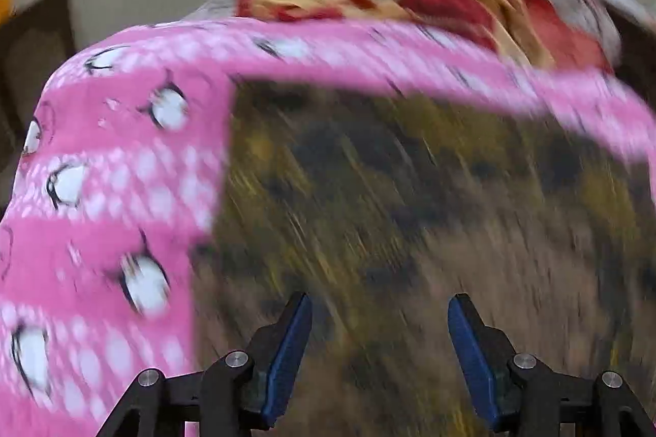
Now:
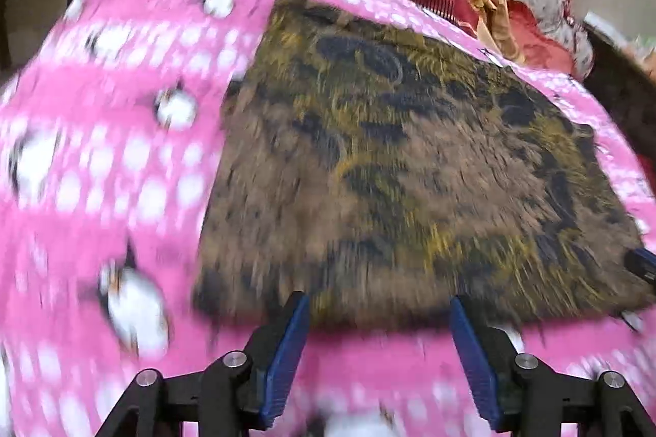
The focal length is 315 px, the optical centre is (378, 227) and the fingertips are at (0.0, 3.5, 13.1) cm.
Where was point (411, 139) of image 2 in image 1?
[426, 278]
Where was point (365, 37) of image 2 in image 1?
[354, 114]
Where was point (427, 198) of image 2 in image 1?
[445, 366]
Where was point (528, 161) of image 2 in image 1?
[576, 250]
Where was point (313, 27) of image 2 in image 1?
[285, 119]
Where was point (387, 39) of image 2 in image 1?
[384, 110]
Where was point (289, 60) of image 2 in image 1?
[260, 183]
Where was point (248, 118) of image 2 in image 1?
[215, 309]
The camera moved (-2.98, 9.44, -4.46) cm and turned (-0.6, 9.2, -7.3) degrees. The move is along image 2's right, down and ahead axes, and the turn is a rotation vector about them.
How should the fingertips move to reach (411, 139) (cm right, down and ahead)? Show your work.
Match in image 1: (426, 278)
Lens distortion: small
Corrected for the turn = (426, 278) rotated by (0.6, -9.2, 7.3) degrees = (369, 277)
Parallax in y = 277 - 139 = 138 px
Pixels from centre = 277 - 227 = 50 px
Depth = (focal length * move down - pixels from centre * move ahead) / parallax = (315 * 9.44 - 50 * (-4.46)) / 138 = (2973.6 - (-223)) / 138 = 3196.6 / 138 = 23.2 cm
Right of the camera ≈ 2.5 cm
Down from the camera ≈ -6.6 cm
Offset = (right, down, depth) - fingertips = (2.5, -6.6, 23.2) - (0.0, 3.5, 13.1) = (2.5, -10.1, 10.1) cm
Is that point where the fingertips would close? no
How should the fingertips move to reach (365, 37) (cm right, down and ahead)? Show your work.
Match in image 1: (354, 114)
Lens distortion: too large to triangulate
Depth ≈ 26.1 cm
Right of the camera ≈ -1.2 cm
Down from the camera ≈ -18.2 cm
Offset = (right, down, depth) - fingertips = (-1.2, -18.2, 26.1) - (0.0, 3.5, 13.1) = (-1.2, -21.7, 13.0) cm
Is that point where the fingertips would close? no
